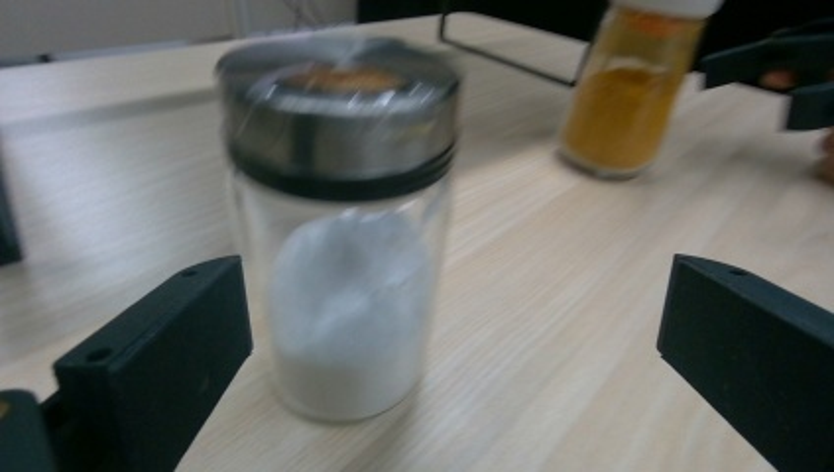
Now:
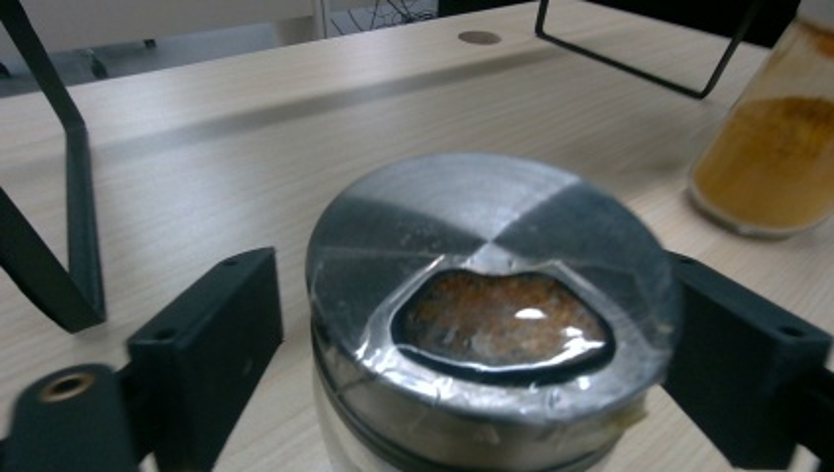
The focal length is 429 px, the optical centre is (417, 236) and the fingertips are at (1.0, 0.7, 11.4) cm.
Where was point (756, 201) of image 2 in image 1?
[606, 145]
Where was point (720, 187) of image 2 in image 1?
[581, 140]
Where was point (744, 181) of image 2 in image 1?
[595, 133]
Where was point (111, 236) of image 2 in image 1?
[22, 196]
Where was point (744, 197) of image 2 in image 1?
[597, 145]
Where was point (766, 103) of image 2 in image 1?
[602, 73]
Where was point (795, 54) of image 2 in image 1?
[616, 33]
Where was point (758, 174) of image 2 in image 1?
[603, 125]
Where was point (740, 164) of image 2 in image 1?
[590, 120]
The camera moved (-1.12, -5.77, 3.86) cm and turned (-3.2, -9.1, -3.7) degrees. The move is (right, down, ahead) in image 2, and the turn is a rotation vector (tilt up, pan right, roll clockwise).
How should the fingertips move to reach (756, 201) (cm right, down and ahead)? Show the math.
Same point in image 1: (606, 145)
Lens distortion: small
With the camera's turn undone = (606, 145) rotated by (3.2, 9.1, 3.7) degrees = (705, 126)
Parallax in y = 126 - 201 = -75 px
Pixels from centre = 126 - 236 = -110 px
Depth = (focal length × move down - pixels from centre × move ahead) / parallax = (429 × (-5.77) - (-110) × 3.86) / (-75) = (-2475.33 - (-424.6)) / (-75) = -2050.73 / (-75) = 27.3 cm
Right of the camera ≈ 21.8 cm
Down from the camera ≈ -2.3 cm
From the fingertips = (right, down, depth) - fingertips = (21.8, -2.3, 27.3) - (1.0, 0.7, 11.4) = (20.8, -3.0, 15.9) cm
Between the fingers? no
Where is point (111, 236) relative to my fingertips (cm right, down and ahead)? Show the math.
Same point in image 1: (22, 196)
Lens distortion: small
With the camera's turn undone = (22, 196) rotated by (3.2, 9.1, 3.7) degrees = (134, 157)
Parallax in y = 157 - 236 = -79 px
Pixels from centre = 157 - 236 = -79 px
Depth = (focal length × move down - pixels from centre × move ahead) / parallax = (429 × (-5.77) - (-79) × 3.86) / (-79) = (-2475.33 - (-304.94)) / (-79) = -2170.39 / (-79) = 27.5 cm
Right of the camera ≈ -19.8 cm
Down from the camera ≈ 0.0 cm
From the fingertips = (right, down, depth) - fingertips = (-19.8, 0.0, 27.5) - (1.0, 0.7, 11.4) = (-20.8, -0.7, 16.1) cm
Between the fingers? no
